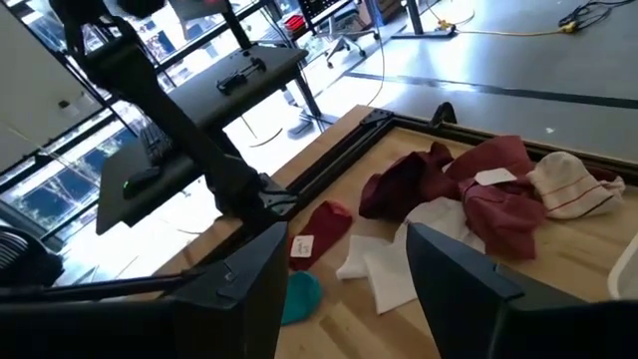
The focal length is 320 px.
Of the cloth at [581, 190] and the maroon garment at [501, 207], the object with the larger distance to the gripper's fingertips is the cloth.
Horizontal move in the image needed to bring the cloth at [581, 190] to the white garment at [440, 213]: left.
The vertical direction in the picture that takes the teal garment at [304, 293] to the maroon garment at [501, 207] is up.
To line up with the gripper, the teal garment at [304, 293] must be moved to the right in this image.
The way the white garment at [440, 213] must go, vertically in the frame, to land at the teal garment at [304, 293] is down.
